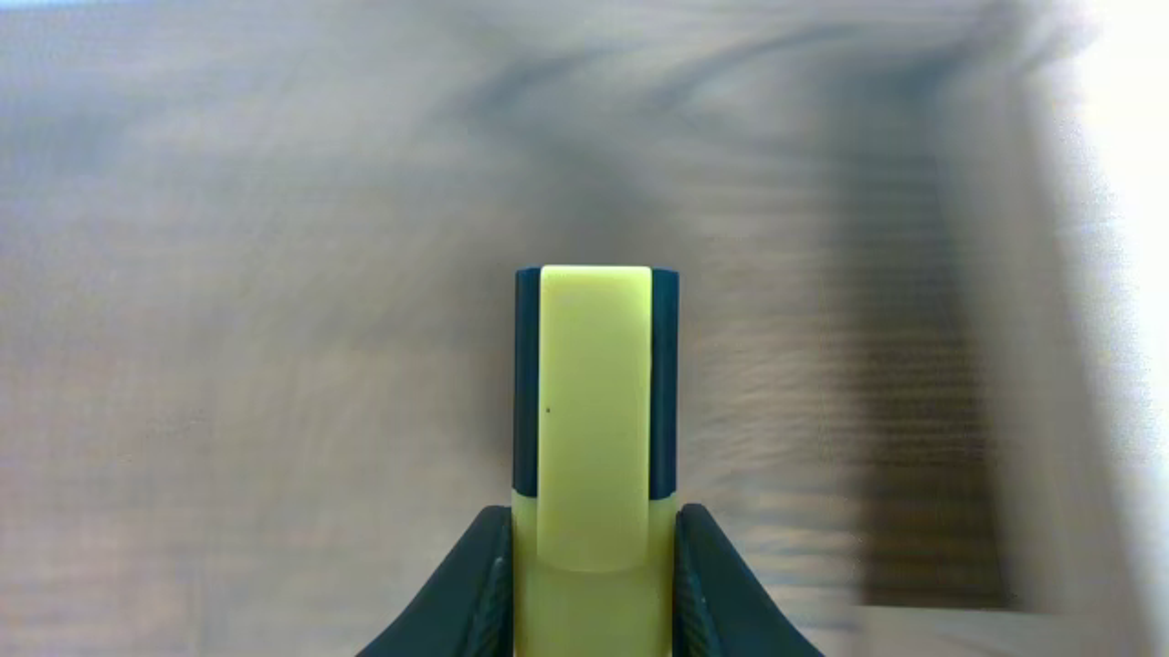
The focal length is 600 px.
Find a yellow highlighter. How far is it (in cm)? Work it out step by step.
Position in the image: (594, 504)
Edge pixels: (514, 461), (674, 461)
Span in pixels = 674 − 514 = 160 px
Actual span ≈ 2.3 cm
Depth = focal length × actual span ÷ span in pixels = 600 × 2.3 ÷ 160 = 8.6 cm
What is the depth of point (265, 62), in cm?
28.8
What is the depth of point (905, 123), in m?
0.27
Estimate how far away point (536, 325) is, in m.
0.08
